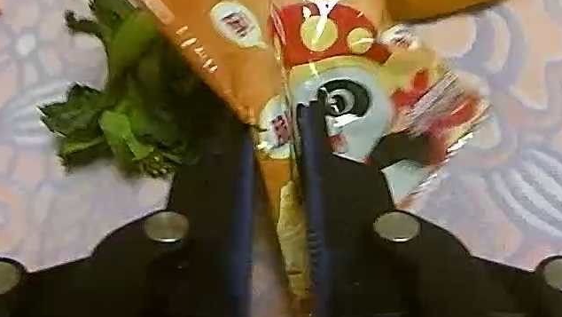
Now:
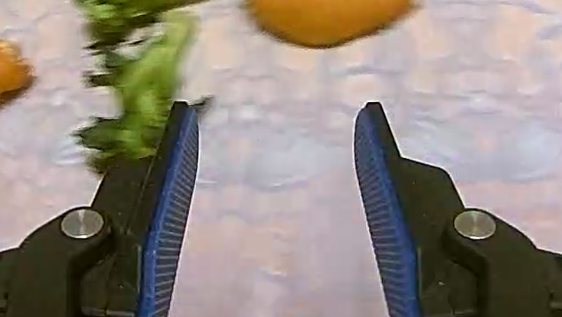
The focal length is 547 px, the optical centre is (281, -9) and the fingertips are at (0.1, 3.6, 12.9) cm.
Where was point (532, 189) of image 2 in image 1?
out of view
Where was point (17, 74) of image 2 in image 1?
out of view
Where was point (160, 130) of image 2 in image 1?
[166, 122]
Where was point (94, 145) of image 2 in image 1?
[62, 129]
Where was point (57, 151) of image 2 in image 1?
[13, 122]
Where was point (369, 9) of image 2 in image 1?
out of view
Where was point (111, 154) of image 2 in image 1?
[86, 144]
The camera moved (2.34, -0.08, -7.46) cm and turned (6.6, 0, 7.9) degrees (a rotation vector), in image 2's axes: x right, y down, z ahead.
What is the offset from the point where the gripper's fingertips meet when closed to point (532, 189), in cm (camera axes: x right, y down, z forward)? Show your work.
Same point in image 1: out of view, so can't triangulate
Depth by eye ≈ 18.2 cm
Right of the camera ≈ 9.5 cm
Down from the camera ≈ 7.5 cm
Offset = (right, down, depth) − fingertips = (9.5, 7.5, 18.2) − (0.1, 3.6, 12.9) = (9.4, 3.9, 5.3) cm
If I closed now, would that point be between the fingertips? no
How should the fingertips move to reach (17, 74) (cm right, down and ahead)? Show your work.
Same point in image 1: out of view, so can't triangulate
Depth by eye ≈ 25.4 cm
Right of the camera ≈ -13.5 cm
Down from the camera ≈ 4.2 cm
Offset = (right, down, depth) − fingertips = (-13.5, 4.2, 25.4) − (0.1, 3.6, 12.9) = (-13.6, 0.6, 12.5) cm
If I closed now, would that point be between the fingertips? no
